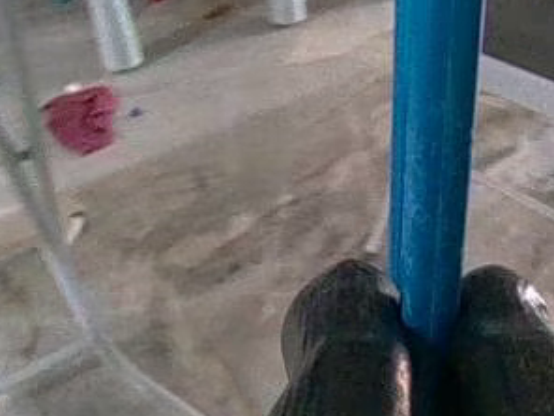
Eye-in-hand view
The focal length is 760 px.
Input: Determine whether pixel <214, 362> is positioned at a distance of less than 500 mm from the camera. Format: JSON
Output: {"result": false}
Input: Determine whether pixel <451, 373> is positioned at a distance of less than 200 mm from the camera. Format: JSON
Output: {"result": true}
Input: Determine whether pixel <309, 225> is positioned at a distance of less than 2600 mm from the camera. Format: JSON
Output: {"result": true}
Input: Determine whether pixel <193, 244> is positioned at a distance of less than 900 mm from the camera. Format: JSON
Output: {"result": false}
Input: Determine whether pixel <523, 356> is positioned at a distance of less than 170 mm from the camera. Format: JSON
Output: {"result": true}
